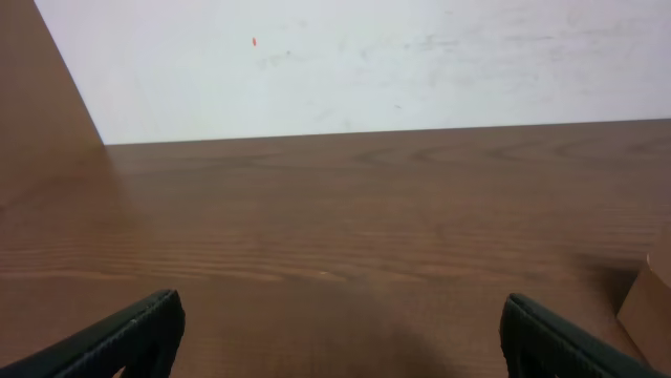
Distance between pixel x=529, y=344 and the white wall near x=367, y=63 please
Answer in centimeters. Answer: 53.4
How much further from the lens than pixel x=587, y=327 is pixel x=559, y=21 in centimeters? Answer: 23.2
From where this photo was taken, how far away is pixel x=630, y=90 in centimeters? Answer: 53.8
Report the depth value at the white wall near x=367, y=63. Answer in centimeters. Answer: 55.5
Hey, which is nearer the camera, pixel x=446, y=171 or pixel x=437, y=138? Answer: pixel x=446, y=171
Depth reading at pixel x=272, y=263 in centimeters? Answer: 35.7
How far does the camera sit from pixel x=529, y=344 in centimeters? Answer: 8.0
